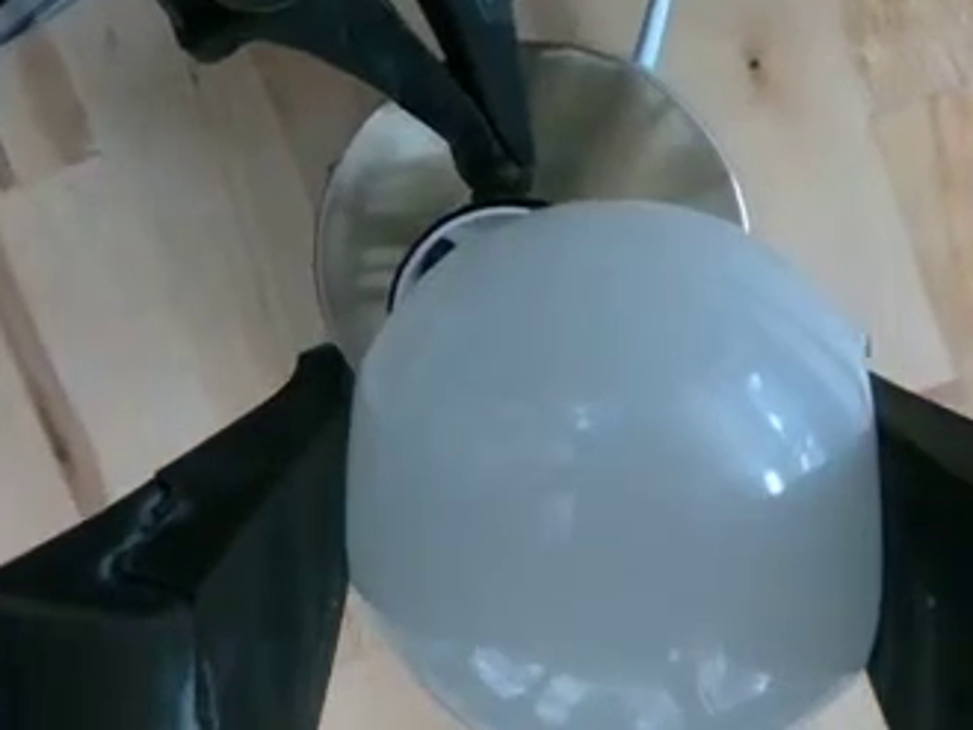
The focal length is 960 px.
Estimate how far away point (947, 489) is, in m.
0.075
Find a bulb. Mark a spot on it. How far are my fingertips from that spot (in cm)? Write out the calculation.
Where the fingertips would meet: pixel (590, 397), depth ≈ 10.9 cm
Bulb: pixel (613, 483), depth ≈ 8.3 cm
Ahead = object depth - fingertip depth = 8.3 - 10.9 = -2.6 cm
Right of the fingertips ≈ 0.0 cm
Down from the fingertips ≈ 0.3 cm
Straight-line distance = √(ahead² + right² + down²) = √((-2.6)² + 0.0² + 0.3²) = 2.6 cm
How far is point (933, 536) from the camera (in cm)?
7.7
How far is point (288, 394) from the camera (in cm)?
9.2
